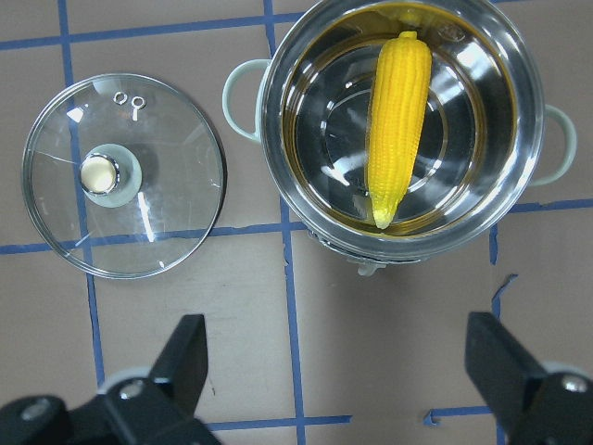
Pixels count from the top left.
When the round shiny steel pot at (481, 139) and the surface at (219, 381) are compared by distance to the camera, the closer is the round shiny steel pot at (481, 139).
Of the surface at (246, 123) and the surface at (505, 20), the lower depth value goes to the surface at (505, 20).
The distance of the round shiny steel pot at (481, 139) from the surface at (272, 351) is about 13.0 inches.
Comparing how far the surface at (80, 247) and the surface at (482, 230) are from the camera, the farther is the surface at (80, 247).
